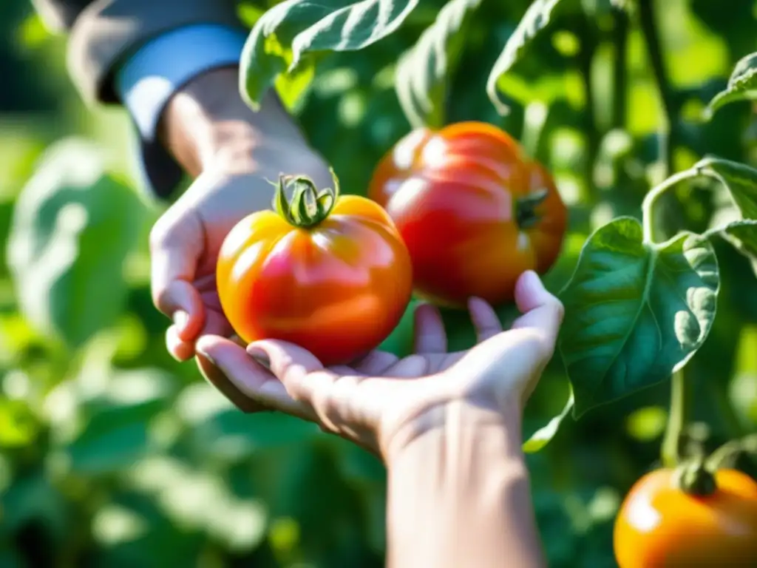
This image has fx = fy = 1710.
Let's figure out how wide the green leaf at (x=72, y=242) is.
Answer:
About 3.3 in.
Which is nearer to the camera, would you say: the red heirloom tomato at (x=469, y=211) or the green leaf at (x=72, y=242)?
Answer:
The red heirloom tomato.
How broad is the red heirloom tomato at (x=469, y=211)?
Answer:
About 3.7 in.
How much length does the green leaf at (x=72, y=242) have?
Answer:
About 5.3 in.
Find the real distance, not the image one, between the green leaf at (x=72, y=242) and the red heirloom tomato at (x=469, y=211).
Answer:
About 15.7 in.
